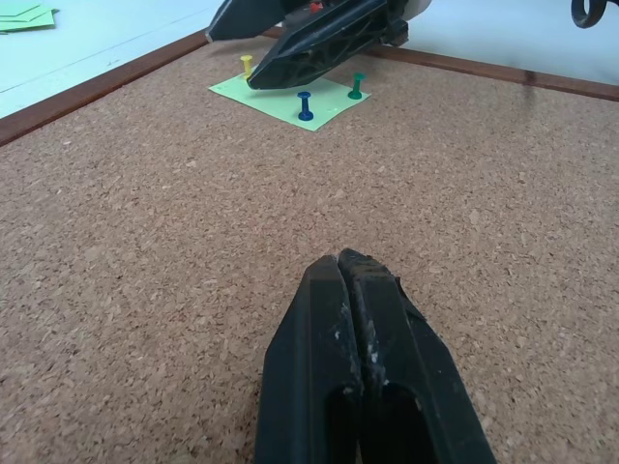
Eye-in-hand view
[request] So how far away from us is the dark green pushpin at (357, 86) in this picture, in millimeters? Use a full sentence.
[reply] Judging by eye, the dark green pushpin at (357, 86) is 209 millimetres from the camera.
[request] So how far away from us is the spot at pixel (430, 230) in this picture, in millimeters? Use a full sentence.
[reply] Judging by eye, the spot at pixel (430, 230) is 135 millimetres from the camera.
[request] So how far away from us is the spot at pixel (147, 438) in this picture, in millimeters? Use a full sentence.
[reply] Judging by eye, the spot at pixel (147, 438) is 85 millimetres from the camera.
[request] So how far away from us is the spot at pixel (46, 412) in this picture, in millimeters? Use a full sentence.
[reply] Judging by eye, the spot at pixel (46, 412) is 88 millimetres from the camera.
